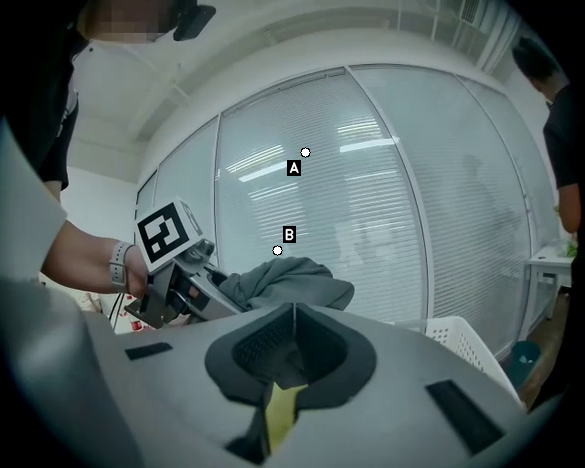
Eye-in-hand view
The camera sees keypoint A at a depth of 27.0 inches.
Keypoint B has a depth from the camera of 27.3 inches.
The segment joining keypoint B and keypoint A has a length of 21.7 inches.
